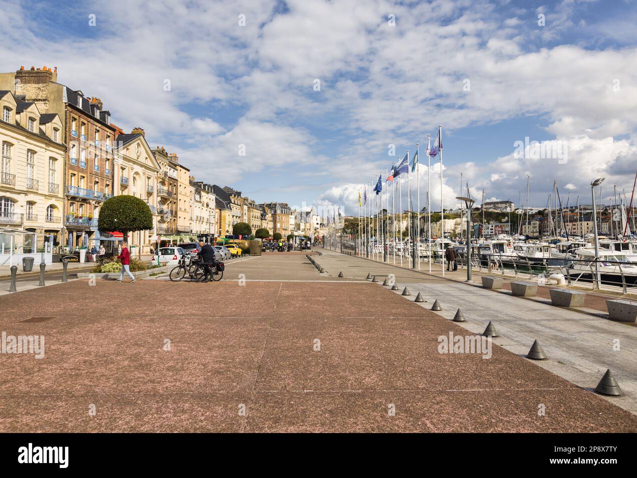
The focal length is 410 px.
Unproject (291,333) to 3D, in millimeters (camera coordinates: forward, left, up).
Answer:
(8350, 555, -1935)

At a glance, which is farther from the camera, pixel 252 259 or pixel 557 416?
pixel 252 259

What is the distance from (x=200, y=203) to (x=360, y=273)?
59.9m

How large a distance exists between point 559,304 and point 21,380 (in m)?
13.3

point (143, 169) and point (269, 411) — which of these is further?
point (143, 169)

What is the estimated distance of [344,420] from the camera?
4278mm

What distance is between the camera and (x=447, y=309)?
11978mm

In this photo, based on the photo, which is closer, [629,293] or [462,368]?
[462,368]

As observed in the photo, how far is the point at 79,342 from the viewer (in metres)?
7.40

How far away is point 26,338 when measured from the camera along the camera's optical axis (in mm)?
7576

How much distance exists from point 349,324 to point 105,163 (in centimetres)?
4400

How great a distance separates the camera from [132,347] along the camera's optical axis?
7.09 m

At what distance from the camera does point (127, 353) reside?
6703 mm

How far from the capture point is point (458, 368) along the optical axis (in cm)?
617

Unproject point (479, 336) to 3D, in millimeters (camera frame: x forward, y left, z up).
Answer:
(8266, -3255, -1973)

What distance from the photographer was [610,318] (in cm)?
1034

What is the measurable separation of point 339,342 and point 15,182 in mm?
33926

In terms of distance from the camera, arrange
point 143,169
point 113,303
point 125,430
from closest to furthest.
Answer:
1. point 125,430
2. point 113,303
3. point 143,169

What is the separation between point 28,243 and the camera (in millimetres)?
28091

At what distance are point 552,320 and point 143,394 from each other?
952 centimetres

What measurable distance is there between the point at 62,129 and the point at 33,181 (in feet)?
21.9

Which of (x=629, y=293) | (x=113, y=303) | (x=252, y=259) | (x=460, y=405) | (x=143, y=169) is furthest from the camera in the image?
(x=143, y=169)

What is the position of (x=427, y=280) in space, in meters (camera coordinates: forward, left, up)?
(21.65, -5.73, -2.19)
